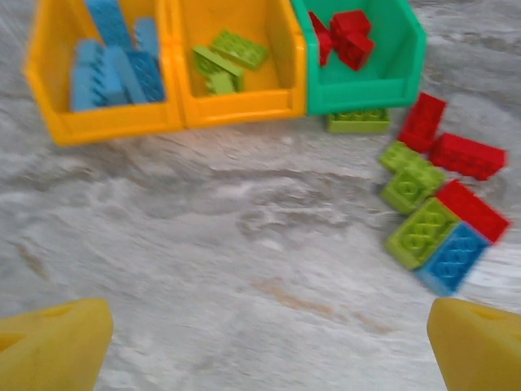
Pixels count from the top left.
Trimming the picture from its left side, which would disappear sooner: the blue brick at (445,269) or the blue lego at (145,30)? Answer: The blue lego.
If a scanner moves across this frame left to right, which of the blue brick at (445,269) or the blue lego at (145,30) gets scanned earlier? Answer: The blue lego.
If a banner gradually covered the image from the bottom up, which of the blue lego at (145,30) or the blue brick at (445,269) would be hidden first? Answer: The blue brick.
